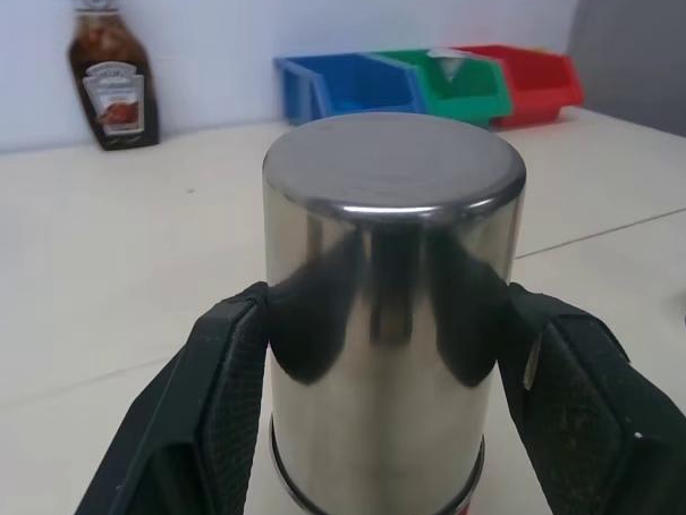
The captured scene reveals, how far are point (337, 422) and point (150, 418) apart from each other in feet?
0.137

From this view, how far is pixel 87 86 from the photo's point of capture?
480mm

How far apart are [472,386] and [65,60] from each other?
59.0 centimetres

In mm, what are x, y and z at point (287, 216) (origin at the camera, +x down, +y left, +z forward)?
(-7, 10, 81)

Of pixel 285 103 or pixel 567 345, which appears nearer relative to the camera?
pixel 567 345

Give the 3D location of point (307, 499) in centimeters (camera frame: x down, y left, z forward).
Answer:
(5.8, 0.8, 10.6)

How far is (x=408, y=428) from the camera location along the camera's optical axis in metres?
0.091

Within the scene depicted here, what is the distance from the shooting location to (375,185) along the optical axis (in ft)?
0.264

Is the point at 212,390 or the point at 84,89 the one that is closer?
the point at 212,390

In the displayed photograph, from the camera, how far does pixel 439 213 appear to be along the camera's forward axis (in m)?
0.073

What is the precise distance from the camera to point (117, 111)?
19.57 inches

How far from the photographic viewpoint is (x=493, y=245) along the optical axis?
8.0 centimetres

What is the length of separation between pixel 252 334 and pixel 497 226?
4.9cm

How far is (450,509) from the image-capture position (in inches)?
4.18

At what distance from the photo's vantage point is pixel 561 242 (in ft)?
1.112

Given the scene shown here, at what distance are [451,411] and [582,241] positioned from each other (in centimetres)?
29.9

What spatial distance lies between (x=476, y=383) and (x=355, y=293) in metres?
0.037

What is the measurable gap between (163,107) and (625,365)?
1.965 feet

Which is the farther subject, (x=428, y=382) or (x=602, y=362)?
(x=428, y=382)

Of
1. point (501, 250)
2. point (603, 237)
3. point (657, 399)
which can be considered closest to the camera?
point (657, 399)

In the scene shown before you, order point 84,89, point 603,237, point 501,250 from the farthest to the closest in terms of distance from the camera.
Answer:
point 84,89
point 603,237
point 501,250

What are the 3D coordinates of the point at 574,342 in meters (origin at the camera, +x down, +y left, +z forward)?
(0.013, -0.036, 0.069)

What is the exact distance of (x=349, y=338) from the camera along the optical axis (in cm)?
8.3
